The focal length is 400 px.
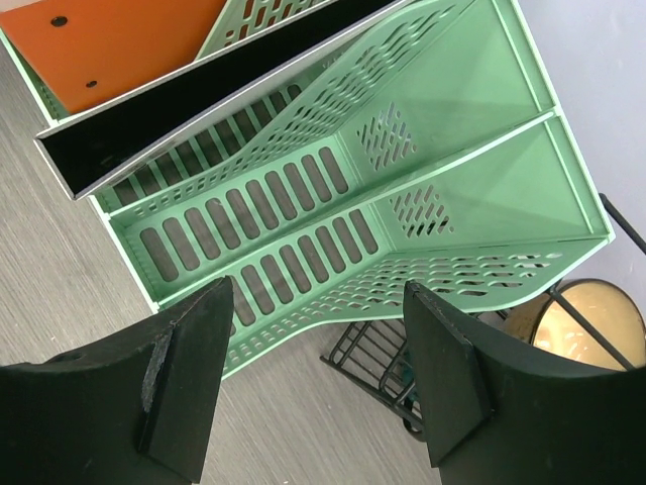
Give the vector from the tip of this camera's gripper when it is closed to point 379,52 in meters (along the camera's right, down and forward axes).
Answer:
(0.036, -0.133, 0.089)

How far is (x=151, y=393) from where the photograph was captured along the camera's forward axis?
0.079 meters

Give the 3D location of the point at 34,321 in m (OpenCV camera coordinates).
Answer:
(-0.268, 0.074, 0.362)

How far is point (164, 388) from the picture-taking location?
0.085 metres

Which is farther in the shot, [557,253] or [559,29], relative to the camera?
[559,29]

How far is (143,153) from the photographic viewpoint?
0.121m

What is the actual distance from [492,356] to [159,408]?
69 mm

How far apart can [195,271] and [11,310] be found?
0.537 ft

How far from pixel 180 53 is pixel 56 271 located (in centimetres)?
23.4

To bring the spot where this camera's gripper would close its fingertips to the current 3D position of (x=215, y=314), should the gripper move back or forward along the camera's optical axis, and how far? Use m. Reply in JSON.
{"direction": "back", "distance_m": 0.026}

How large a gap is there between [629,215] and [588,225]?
0.818 ft

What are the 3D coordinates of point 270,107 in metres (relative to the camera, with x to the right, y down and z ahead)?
(-0.061, -0.151, 0.443)

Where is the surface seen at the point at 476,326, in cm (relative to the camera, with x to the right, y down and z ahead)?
(3.7, 2.1, 9.6)

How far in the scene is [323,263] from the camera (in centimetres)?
45.2

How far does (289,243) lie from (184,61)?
0.206 metres

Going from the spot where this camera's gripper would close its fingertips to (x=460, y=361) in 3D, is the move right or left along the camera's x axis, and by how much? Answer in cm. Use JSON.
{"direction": "right", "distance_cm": 3.3}

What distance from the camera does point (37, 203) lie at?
0.368 metres

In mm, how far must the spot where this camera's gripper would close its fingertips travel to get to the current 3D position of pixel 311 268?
299

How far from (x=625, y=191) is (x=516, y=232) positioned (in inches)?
8.61

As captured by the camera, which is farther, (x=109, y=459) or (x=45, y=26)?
(x=45, y=26)

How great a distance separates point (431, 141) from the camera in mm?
328

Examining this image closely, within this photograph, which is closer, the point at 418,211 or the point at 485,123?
the point at 485,123

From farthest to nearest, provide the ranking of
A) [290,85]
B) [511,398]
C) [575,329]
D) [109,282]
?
[290,85]
[109,282]
[575,329]
[511,398]

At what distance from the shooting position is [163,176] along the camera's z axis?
1.321 ft

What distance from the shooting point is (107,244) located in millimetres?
386

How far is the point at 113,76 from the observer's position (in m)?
0.287

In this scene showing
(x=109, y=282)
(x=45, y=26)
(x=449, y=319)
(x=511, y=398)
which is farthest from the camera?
(x=109, y=282)
